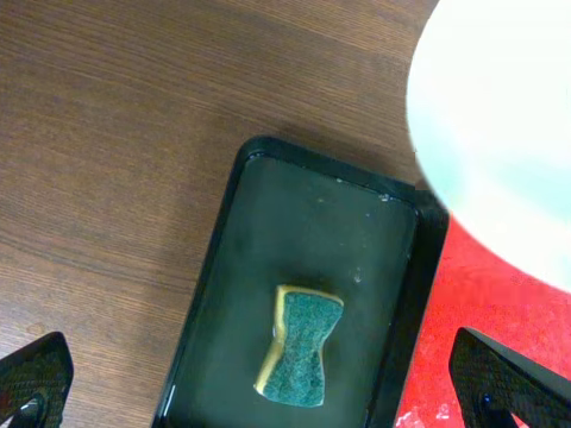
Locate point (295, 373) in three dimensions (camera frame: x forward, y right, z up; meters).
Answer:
(0.313, 0.008, -0.130)

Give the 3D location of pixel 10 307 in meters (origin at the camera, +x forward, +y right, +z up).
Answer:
(0.306, -0.229, -0.078)

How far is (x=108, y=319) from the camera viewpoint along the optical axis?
1.047 ft

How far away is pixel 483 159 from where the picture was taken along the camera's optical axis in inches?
7.89

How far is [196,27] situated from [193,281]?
0.231 m

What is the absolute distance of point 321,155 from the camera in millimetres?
320

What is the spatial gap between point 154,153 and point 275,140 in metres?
0.109

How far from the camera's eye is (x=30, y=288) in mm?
310

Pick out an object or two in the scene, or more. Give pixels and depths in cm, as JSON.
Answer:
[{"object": "green-and-yellow sponge", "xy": [300, 345], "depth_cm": 31.6}]

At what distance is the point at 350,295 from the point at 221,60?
0.245m

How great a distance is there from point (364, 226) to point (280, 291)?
10.0 cm

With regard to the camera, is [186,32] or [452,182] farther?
[186,32]

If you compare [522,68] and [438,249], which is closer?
[522,68]

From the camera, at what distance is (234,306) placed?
335mm

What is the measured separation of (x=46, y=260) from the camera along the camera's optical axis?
31.4 centimetres

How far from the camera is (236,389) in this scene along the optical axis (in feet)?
1.086

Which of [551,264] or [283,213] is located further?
[283,213]

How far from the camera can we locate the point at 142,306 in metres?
0.325
